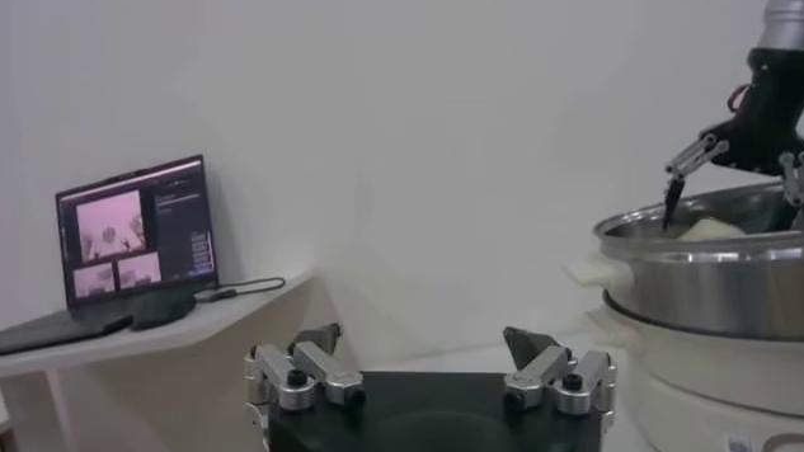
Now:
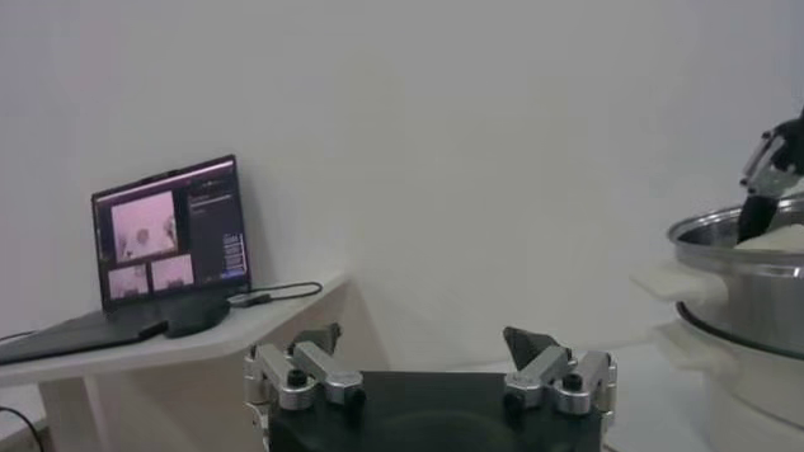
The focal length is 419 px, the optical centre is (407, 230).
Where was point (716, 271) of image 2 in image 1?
[627, 259]
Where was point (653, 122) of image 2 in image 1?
[596, 126]
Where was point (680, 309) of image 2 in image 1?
[604, 296]
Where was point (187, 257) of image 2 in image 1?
[154, 255]
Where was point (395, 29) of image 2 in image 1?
[358, 35]
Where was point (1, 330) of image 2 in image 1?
out of view
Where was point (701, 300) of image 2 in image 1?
[612, 285]
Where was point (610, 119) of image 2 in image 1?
[557, 124]
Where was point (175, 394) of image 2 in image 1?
[143, 391]
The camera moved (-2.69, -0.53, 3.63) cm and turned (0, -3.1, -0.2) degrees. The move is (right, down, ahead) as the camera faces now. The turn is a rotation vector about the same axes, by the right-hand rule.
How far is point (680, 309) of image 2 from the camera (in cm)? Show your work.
Match in image 1: (604, 296)
Lens distortion: small
Without the rotation = (604, 296) rotated by (0, 3.1, 0.2) degrees = (632, 299)
Parallax in x = 632 − 680 = -48 px
Pixels from centre = 632 − 407 = 225 px
Depth = (focal length × move right − pixels from centre × move ahead) / parallax = (419 × (-2.69) − 225 × 3.63) / (-48) = (-1127.11 − 816.75) / (-48) = -1943.86 / (-48) = 40.5 cm
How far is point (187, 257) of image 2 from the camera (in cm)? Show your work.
Match in image 1: (154, 255)
Lens distortion: small
Without the rotation = (154, 255) rotated by (0, 3.1, 0.2) degrees = (184, 253)
Parallax in y = 253 − 257 = -4 px, too small to triangulate
Depth ≈ 82.3 cm
